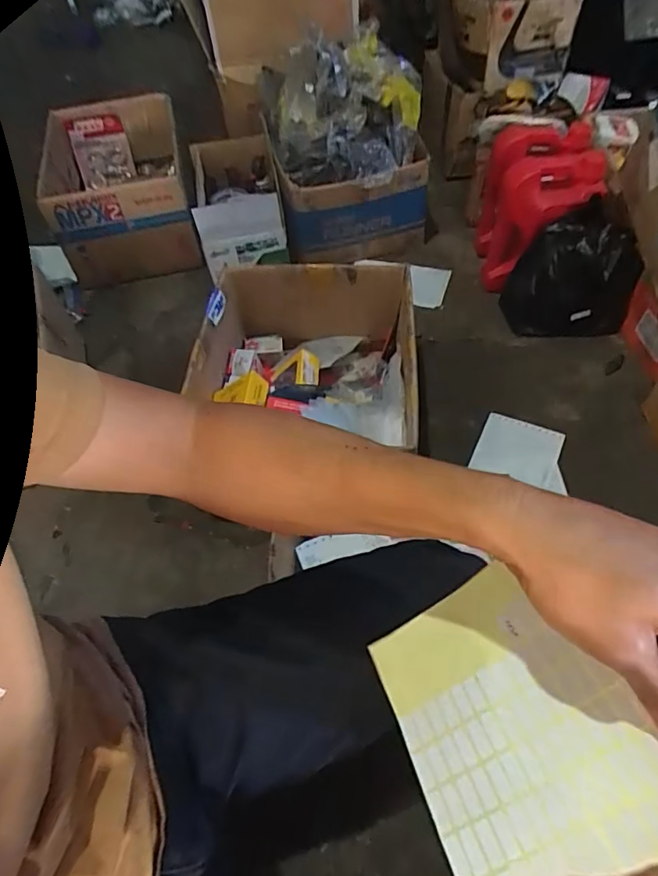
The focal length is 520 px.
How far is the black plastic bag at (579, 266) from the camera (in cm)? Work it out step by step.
Opposite edges: (510, 273), (642, 273)
Physical size ≈ 26.9 cm
Size in the image = 642 - 510 = 132 px
Distance = focal length · physical size / size in the image = 520 · 26.9 / 132 = 106.0 cm
